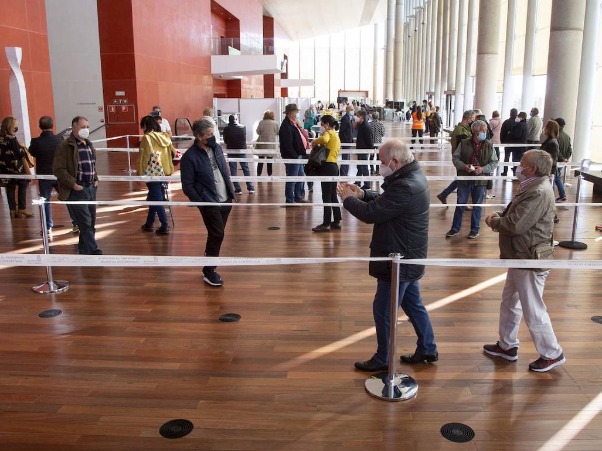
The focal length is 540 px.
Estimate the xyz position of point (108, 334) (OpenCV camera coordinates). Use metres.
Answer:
(-1.58, 0.90, 4.55)

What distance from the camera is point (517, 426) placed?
10.5ft

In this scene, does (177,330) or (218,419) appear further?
(177,330)

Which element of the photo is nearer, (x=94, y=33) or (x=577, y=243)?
(x=577, y=243)

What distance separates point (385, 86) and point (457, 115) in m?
26.5

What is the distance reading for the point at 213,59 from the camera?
91.8ft

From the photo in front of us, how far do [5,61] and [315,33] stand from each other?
56.3 metres

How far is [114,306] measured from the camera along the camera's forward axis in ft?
17.0

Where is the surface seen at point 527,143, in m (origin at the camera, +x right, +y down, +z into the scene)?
(5.16, -1.87, 12.19)

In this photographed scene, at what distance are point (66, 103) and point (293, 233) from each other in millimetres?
14353

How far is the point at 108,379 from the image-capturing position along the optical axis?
3.82m

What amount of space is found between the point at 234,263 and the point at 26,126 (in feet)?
35.2

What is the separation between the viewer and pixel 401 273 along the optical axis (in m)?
3.50

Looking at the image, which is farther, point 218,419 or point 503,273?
point 503,273

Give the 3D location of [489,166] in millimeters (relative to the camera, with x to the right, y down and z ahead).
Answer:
(2557, -801, 7307)

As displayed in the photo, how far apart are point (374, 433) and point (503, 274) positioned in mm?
3419

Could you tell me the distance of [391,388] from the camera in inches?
139

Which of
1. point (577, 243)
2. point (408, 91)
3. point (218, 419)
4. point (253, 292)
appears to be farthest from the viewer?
point (408, 91)

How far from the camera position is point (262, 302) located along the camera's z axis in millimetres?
5218

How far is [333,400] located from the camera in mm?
3495

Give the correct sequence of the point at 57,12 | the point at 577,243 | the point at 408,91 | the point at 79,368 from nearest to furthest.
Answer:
the point at 79,368 → the point at 577,243 → the point at 57,12 → the point at 408,91

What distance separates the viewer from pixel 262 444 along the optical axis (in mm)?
3071

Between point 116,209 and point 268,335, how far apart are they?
605 centimetres
